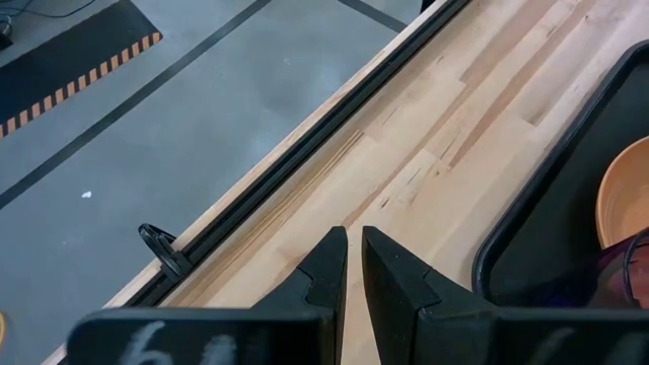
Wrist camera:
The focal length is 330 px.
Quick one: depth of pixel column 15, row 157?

1.550 metres

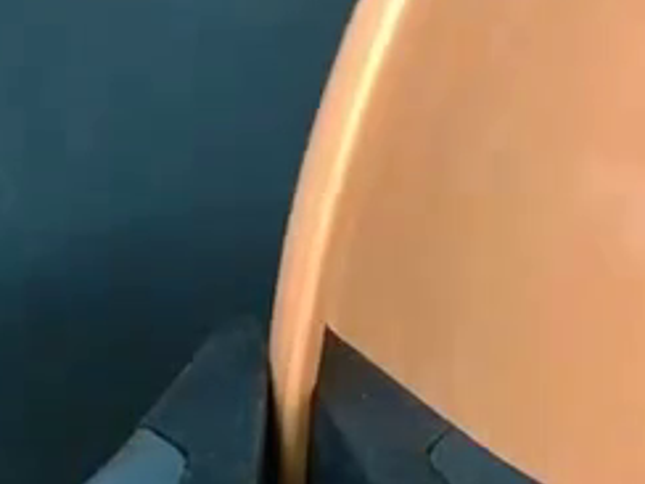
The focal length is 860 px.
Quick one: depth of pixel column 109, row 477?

0.064 metres

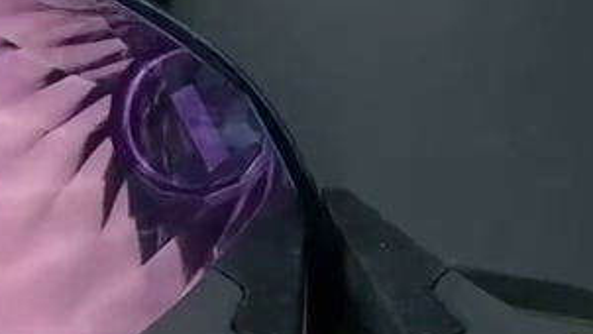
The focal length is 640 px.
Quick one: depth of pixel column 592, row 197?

0.332 metres

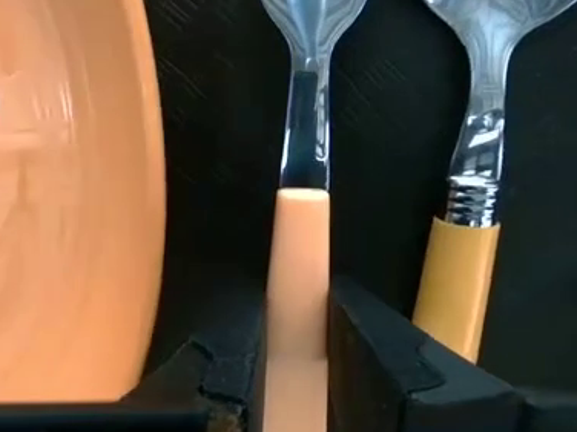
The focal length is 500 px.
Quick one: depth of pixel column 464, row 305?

0.111 metres

